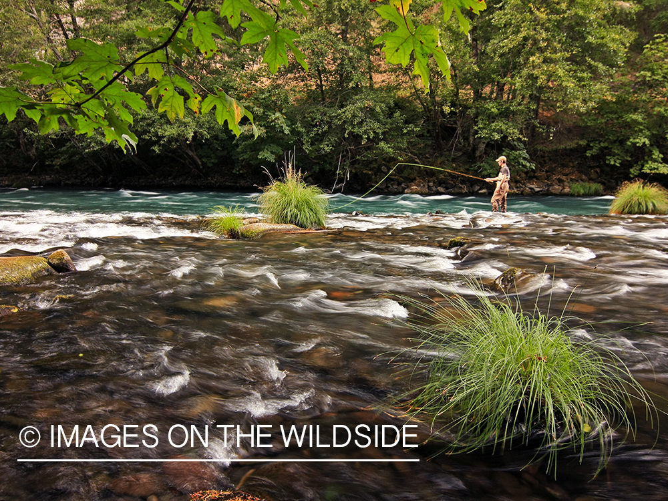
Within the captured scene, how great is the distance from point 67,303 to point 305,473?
10.6 ft

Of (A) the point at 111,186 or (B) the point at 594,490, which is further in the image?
(A) the point at 111,186

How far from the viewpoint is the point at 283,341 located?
3.47m

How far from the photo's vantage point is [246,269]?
19.3ft

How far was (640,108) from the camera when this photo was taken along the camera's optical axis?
21884 millimetres

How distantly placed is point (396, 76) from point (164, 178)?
48.9 feet

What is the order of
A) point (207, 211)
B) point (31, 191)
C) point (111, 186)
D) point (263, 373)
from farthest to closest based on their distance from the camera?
point (111, 186)
point (31, 191)
point (207, 211)
point (263, 373)

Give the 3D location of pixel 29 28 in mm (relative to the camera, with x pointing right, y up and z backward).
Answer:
(-14354, 10490, -20211)

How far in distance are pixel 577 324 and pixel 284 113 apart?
2007 centimetres

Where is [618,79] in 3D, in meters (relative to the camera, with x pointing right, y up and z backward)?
(14.82, 8.93, -21.63)

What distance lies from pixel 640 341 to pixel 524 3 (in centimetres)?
2128

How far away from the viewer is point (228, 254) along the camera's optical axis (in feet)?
22.7

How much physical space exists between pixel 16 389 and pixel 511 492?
284cm

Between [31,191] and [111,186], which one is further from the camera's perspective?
[111,186]

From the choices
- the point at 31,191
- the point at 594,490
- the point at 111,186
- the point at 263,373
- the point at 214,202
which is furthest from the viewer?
the point at 111,186

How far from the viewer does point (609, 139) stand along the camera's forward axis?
2297 cm

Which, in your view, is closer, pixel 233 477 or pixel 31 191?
pixel 233 477

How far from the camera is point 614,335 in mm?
3532

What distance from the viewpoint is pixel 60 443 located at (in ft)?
7.11

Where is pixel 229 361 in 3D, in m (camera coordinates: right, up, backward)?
(-0.77, -0.81, -3.12)

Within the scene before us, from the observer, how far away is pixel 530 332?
2345mm

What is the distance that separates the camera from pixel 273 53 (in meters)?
1.42

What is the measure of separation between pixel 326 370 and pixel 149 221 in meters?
9.40
